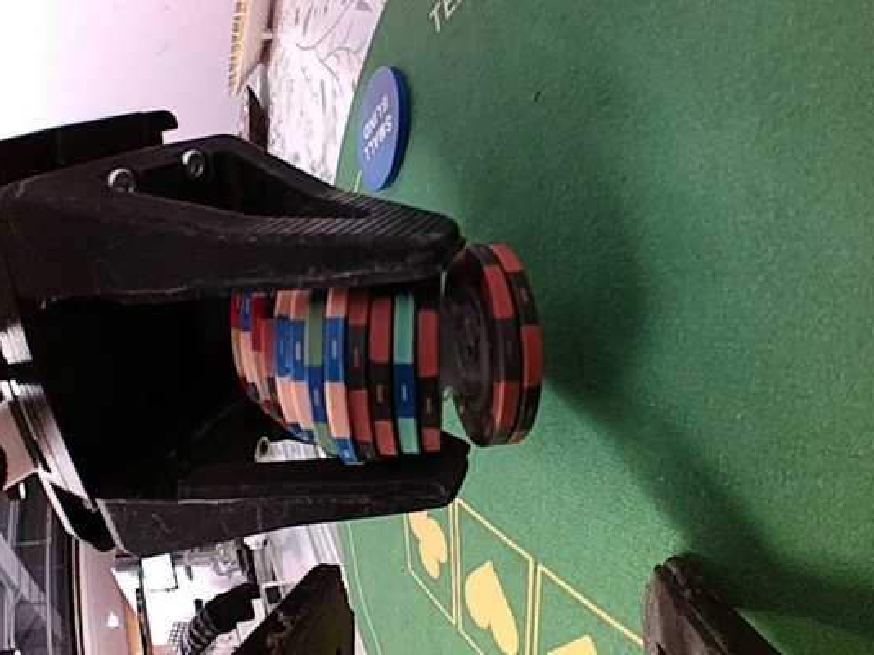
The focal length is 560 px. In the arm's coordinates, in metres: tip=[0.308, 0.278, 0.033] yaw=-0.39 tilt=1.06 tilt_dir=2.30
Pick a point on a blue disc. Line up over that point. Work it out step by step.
Blue disc: pixel (385, 105)
Spot straight below the gripper: (609, 558)
Offset right in the picture ≈ -0.110 m
Offset up in the picture ≈ 0.123 m
Picture right, in the arm's axes = (cos(yaw), sin(yaw)) = (cos(-0.39), sin(-0.39)) = (0.925, -0.380)
Picture up, in the arm's axes = (-sin(yaw), cos(yaw)) = (0.380, 0.925)
Move = offset right · picture right + offset up · picture up = -0.110 · (0.925, -0.380) + 0.123 · (0.380, 0.925) = (-0.055, 0.156) m
Target = tip + move = (0.308, 0.278) + (-0.055, 0.156) = (0.253, 0.434) m
Distance to move = √((-0.055)² + 0.156²) = 0.165 m
Lined up already (within 0.02 m)? 0.165 ≥ 0.02, so no
